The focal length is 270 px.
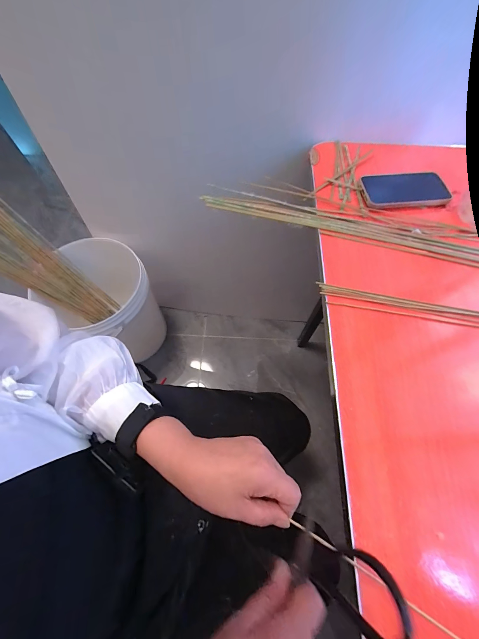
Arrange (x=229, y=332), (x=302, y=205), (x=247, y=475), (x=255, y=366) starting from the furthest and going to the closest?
1. (x=229, y=332)
2. (x=255, y=366)
3. (x=302, y=205)
4. (x=247, y=475)

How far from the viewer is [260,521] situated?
9.93 inches

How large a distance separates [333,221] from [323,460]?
32.71 inches

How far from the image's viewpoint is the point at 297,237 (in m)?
0.851

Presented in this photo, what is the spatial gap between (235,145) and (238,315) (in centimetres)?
72.6

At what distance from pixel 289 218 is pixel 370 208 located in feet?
0.441

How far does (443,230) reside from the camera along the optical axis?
1.405ft

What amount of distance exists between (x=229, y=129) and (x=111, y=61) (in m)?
0.192

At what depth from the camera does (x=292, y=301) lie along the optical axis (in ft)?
3.486

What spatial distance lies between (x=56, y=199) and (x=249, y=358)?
1.261m

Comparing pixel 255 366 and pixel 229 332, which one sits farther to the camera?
pixel 229 332

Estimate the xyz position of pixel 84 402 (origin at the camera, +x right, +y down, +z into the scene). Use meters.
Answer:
(-0.169, 0.091, 0.292)

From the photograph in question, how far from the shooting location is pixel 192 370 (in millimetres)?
1066

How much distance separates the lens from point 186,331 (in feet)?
3.888

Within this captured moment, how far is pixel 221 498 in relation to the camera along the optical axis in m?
0.246

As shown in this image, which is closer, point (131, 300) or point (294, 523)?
point (294, 523)

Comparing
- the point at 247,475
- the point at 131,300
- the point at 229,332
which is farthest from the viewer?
the point at 229,332

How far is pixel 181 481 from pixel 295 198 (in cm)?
43.8

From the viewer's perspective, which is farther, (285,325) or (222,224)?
(285,325)

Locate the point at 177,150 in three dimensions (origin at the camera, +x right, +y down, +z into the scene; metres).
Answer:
(-0.113, -0.307, 0.482)

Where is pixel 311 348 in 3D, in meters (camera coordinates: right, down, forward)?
(0.285, 0.112, 1.051)

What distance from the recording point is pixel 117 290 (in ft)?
2.969

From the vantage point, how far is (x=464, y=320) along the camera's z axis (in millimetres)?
359
